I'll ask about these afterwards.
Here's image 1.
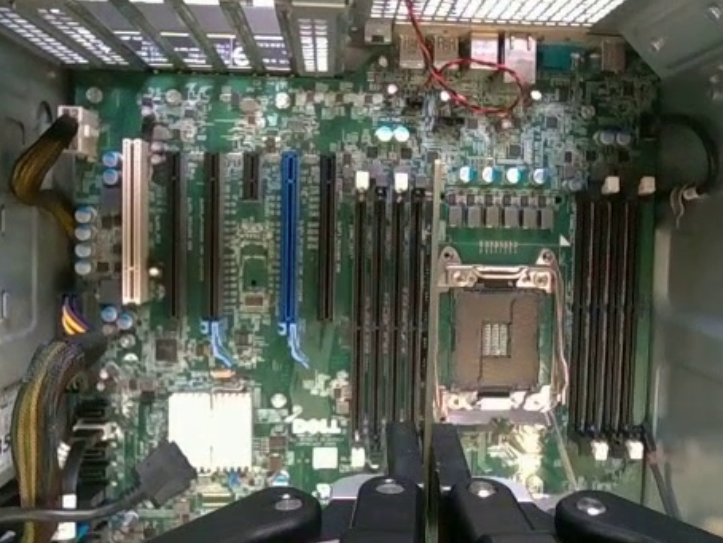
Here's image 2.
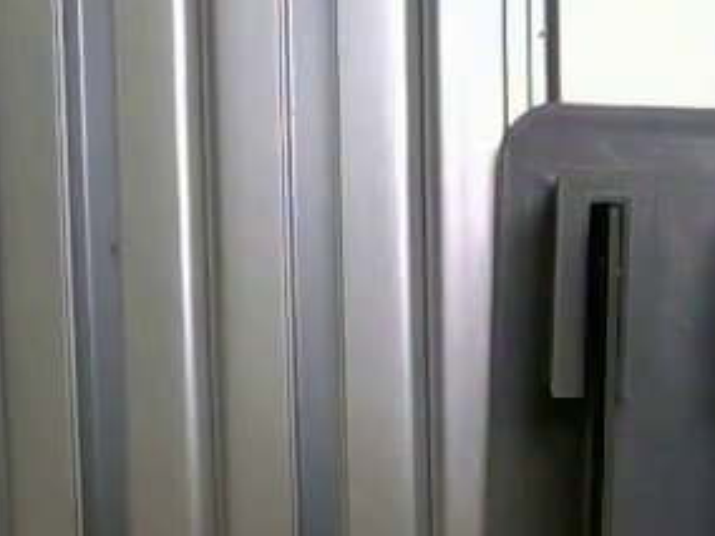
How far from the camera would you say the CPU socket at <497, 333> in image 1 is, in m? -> Approximately 0.359 m.
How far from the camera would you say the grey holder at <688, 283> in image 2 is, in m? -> Approximately 0.165 m.
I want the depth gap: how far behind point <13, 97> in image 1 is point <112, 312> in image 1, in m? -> Approximately 0.049 m.
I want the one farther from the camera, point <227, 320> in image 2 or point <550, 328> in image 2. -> Point <227, 320> in image 2.
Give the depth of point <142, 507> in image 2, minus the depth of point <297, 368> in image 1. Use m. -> -0.166 m.
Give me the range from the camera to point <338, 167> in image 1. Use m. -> Approximately 0.348 m.
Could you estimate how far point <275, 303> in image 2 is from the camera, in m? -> Approximately 0.187 m.
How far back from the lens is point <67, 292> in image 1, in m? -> Approximately 0.356 m.
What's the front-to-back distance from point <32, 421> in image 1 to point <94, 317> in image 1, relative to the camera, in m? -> Approximately 0.076 m.
